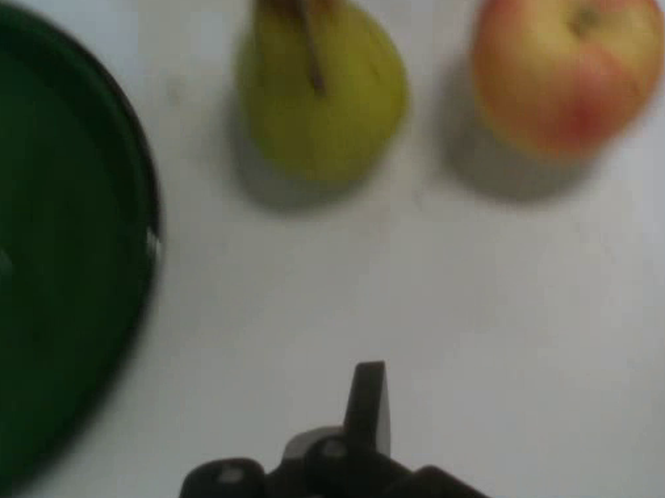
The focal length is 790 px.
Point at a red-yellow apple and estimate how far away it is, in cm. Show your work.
Position in the image: (571, 26)
Endpoints: (481, 9), (651, 94)
Apparent size = √((651 − 481)² + (94 − 9)²) = 190 px
Real size ≈ 7.6 cm
Distance from the camera = focal length × real size ÷ apparent size = 790 × 7.6 ÷ 190 = 31.6 cm
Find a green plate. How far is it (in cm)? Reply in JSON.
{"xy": [74, 187], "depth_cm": 36.0}
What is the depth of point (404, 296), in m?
0.355
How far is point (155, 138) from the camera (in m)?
0.374
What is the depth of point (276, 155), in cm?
34.0
